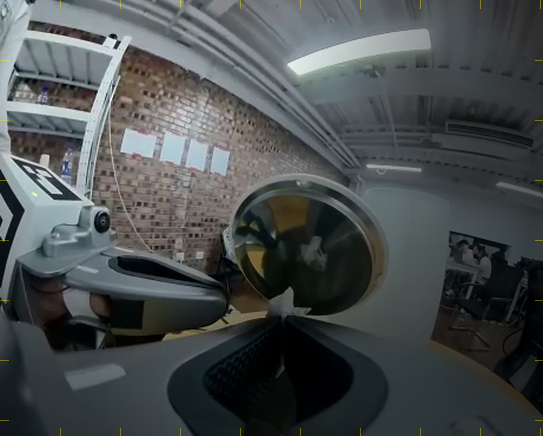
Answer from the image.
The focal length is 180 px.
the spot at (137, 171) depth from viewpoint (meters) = 1.5
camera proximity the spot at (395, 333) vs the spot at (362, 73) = spot at (395, 333)
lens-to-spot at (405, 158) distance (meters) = 3.7
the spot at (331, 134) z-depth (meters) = 2.9
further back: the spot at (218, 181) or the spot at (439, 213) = spot at (218, 181)
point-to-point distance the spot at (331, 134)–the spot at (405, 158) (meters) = 2.5
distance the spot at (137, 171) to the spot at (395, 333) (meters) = 2.0
